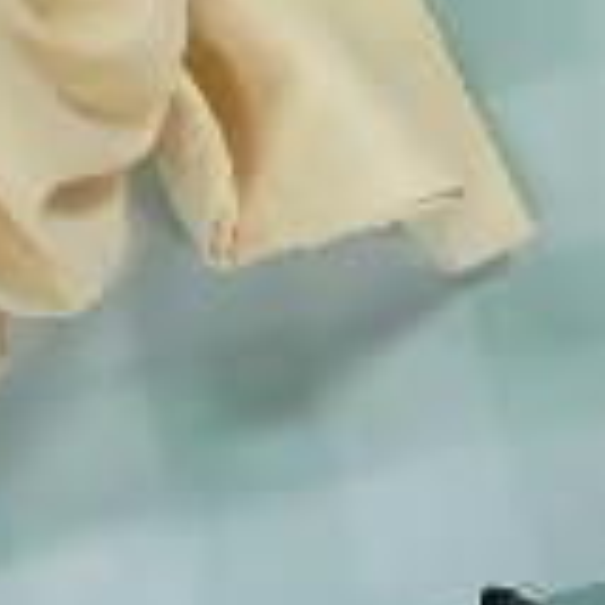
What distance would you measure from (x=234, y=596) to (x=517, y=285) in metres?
0.10

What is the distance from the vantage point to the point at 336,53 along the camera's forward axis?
0.996 feet

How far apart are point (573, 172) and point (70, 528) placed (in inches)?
5.50

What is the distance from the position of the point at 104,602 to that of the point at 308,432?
6.2 cm

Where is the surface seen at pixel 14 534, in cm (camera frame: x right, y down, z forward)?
(-6.7, 5.4, 30.9)

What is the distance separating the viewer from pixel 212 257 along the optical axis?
29.9 centimetres

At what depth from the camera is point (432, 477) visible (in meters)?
0.31

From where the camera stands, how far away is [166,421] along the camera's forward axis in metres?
0.31

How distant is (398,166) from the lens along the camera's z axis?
30.3 centimetres

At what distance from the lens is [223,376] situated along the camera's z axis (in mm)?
309

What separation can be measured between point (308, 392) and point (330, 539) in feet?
0.11

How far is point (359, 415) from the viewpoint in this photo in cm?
31.1

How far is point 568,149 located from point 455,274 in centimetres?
3.7

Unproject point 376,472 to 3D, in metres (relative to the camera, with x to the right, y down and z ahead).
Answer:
(0.017, 0.039, 0.312)

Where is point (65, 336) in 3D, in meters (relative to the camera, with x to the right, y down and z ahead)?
(-0.054, 0.008, 0.308)

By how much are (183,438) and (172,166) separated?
0.203 feet

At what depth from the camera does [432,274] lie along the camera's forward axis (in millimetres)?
310

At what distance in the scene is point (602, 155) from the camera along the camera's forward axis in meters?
0.31
